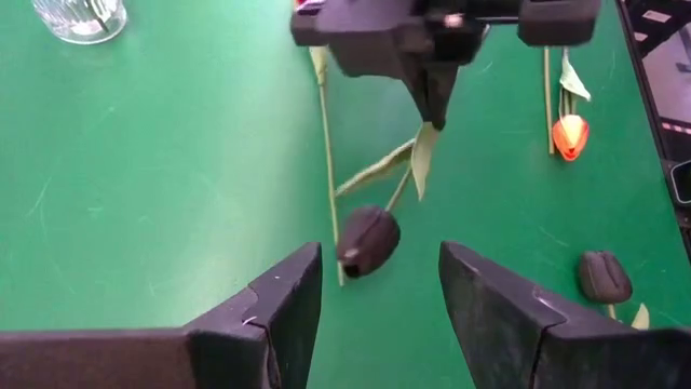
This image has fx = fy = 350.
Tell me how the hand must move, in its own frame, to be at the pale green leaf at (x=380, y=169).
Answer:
1.7 cm to the right; 2.7 cm down; 20.6 cm forward
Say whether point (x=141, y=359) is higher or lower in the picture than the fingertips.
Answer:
Lower
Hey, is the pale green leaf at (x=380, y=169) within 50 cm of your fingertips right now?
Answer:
Yes
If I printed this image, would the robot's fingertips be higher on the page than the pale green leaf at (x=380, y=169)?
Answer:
No
